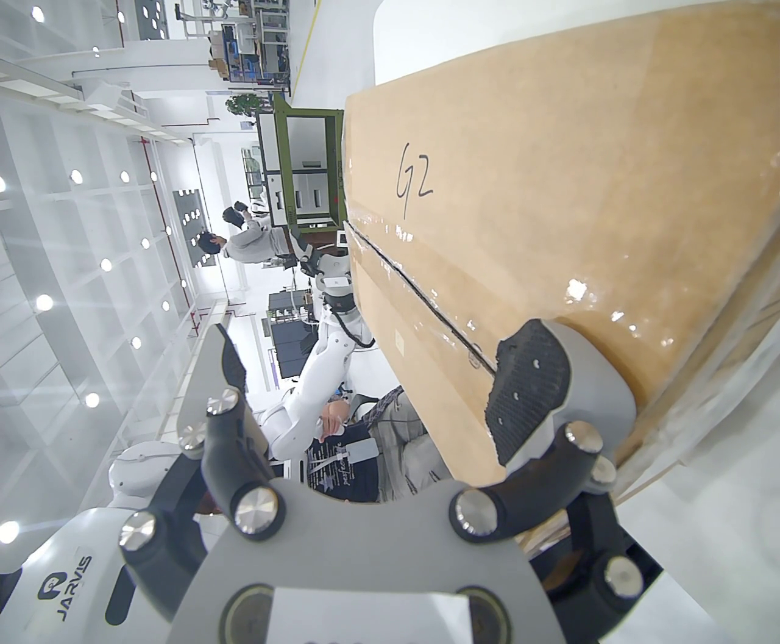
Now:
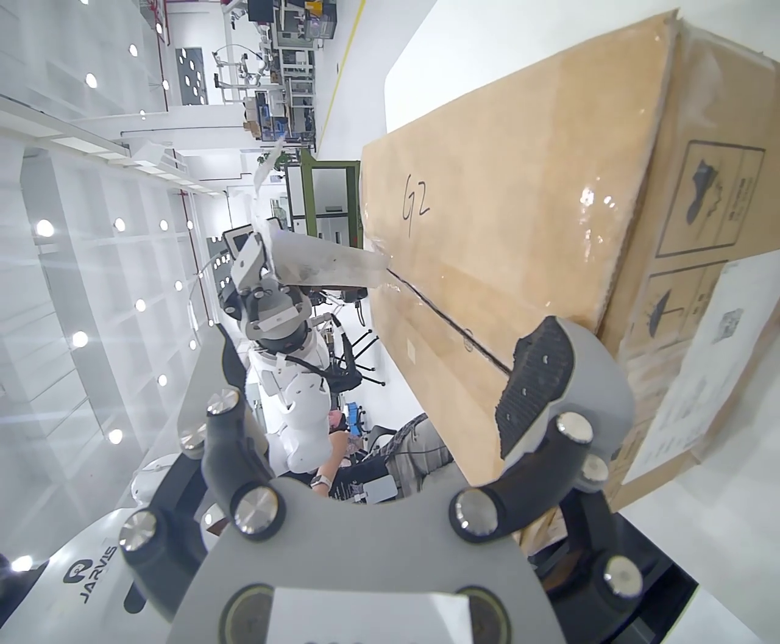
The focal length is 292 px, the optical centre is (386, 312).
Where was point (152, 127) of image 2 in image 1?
[106, 65]
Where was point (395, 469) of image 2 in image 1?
[377, 435]
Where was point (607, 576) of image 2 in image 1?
on the gripper
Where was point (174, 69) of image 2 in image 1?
[131, 0]
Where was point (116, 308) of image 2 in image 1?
[80, 268]
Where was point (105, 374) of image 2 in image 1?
[75, 339]
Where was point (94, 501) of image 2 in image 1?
[76, 465]
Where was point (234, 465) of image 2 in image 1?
on the gripper
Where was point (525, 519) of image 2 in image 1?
on the gripper
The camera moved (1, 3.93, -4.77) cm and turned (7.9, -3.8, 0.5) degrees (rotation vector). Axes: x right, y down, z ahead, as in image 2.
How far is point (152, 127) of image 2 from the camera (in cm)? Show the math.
In image 1: (106, 65)
Lens distortion: too large to triangulate
Depth ≈ 462.1 cm
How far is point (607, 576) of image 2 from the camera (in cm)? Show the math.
In image 1: it moves with the camera, so can't triangulate
Depth ≈ 5.0 cm
